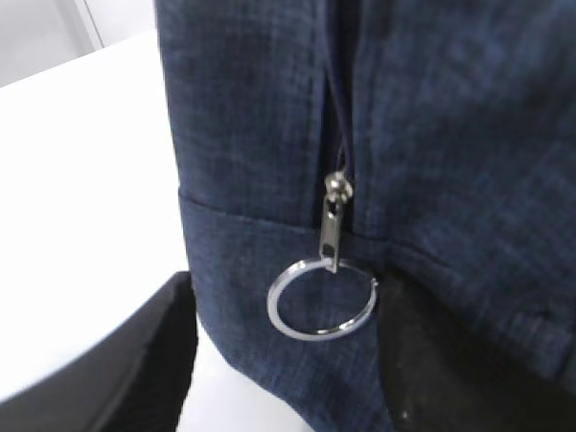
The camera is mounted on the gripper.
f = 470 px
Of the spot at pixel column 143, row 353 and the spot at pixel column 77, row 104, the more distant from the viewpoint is the spot at pixel column 77, row 104.
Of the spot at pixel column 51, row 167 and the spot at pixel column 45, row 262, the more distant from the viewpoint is the spot at pixel column 51, row 167.
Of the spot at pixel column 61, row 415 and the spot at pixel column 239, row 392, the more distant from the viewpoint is the spot at pixel column 239, row 392.
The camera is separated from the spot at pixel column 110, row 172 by 394 mm.
